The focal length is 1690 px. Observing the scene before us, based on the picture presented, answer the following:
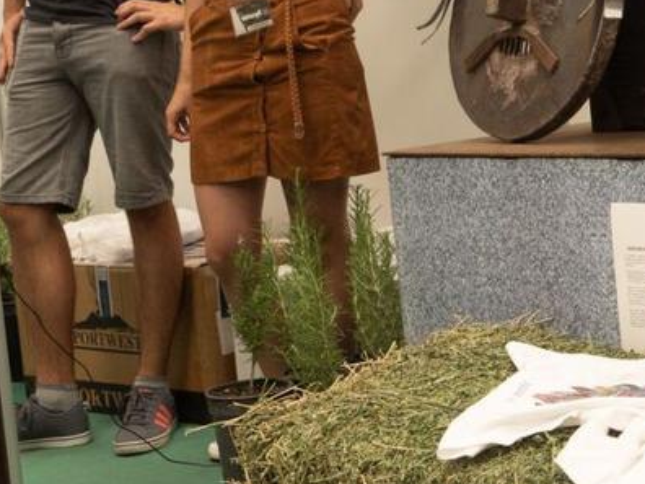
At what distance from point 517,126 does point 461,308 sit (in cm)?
29

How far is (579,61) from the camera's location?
2.42 metres

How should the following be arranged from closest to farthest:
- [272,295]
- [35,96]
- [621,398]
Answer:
[621,398] < [272,295] < [35,96]

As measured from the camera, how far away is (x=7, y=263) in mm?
4351

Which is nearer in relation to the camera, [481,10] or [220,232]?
[481,10]

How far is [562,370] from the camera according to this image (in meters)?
2.10

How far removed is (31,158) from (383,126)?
803 millimetres

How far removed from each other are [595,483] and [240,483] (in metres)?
1.09

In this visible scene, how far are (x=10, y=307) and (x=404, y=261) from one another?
1.89 metres

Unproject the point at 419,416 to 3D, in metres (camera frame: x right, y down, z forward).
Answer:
(0.12, 0.22, 2.10)

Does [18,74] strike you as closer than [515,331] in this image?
No

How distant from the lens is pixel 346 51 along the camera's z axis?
3002 mm

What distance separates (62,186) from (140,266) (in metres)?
0.23

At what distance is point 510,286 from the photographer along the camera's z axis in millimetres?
2470

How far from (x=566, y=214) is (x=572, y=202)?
0.02 metres

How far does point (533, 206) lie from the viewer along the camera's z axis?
241cm

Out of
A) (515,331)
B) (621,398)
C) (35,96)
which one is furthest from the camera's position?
(35,96)

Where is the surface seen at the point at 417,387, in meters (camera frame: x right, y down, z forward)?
(0.12, 0.19, 2.22)

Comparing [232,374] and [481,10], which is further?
[232,374]

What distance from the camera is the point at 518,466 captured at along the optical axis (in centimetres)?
185

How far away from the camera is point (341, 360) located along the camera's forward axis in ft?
8.92

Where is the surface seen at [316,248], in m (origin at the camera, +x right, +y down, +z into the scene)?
(-0.01, 0.01, 2.86)

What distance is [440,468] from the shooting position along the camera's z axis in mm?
1945
